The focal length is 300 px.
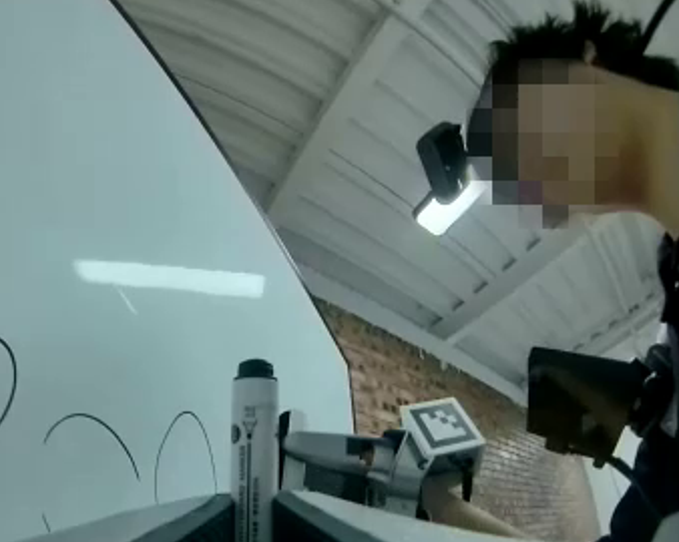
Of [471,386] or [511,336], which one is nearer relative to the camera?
[471,386]

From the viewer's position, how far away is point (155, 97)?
351mm

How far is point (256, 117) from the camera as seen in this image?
1571 mm

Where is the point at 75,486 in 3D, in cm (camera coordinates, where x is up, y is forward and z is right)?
(-10.5, 8.9, -13.1)

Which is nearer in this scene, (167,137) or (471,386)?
(167,137)

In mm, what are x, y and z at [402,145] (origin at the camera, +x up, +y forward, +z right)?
(702, 1761, 364)

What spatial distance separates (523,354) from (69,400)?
374.0 centimetres

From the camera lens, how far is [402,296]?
2486 millimetres

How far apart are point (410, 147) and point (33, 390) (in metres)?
1.92

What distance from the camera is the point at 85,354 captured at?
0.437 feet

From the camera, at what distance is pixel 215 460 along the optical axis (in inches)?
8.05

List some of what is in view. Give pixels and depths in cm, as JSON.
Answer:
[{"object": "white marker", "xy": [252, 526], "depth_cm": 7.2}]

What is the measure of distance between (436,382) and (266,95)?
6.670 ft

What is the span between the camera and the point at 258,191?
182.5cm

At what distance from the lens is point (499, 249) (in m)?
2.32

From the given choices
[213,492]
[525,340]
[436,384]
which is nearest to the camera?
[213,492]

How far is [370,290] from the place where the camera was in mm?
2393

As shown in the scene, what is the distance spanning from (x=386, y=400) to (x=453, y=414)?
1378mm
